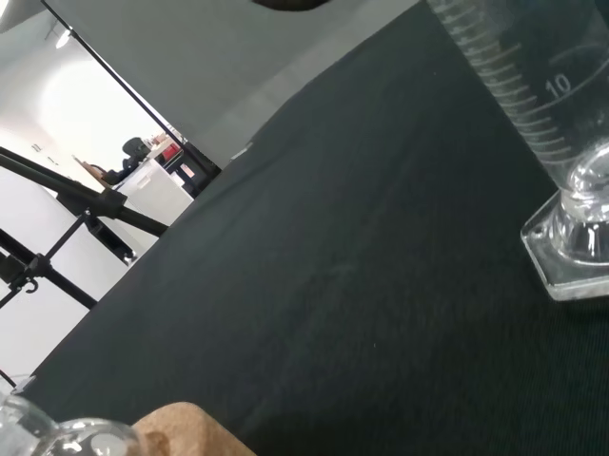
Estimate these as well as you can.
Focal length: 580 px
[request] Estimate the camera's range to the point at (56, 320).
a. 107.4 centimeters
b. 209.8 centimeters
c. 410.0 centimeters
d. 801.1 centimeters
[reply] b
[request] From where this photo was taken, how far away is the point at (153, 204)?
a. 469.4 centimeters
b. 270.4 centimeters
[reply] b
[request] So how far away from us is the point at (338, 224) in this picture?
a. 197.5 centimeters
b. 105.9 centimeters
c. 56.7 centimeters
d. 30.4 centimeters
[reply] d
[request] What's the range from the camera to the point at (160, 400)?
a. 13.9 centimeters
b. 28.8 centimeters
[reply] b
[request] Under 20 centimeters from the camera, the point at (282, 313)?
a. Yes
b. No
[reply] b
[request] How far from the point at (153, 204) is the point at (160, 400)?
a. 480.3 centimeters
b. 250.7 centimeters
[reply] b
